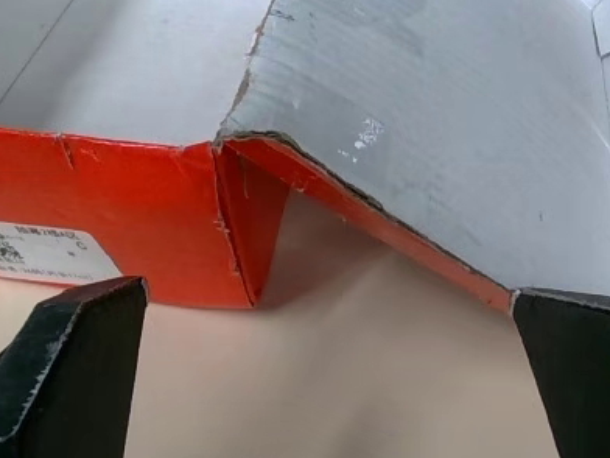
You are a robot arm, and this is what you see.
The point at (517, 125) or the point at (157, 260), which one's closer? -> Out of the point at (157, 260) and the point at (517, 125), closest to the camera is the point at (157, 260).
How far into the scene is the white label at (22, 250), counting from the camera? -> Relative to the camera, the white label at (22, 250) sits at a depth of 0.196 m.
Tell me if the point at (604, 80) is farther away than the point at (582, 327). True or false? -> True.
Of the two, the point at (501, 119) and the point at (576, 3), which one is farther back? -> Of the pair the point at (501, 119) and the point at (576, 3), the one farther out is the point at (576, 3).
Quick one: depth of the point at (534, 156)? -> The z-distance from the camera to the point at (534, 156) is 0.203 m.
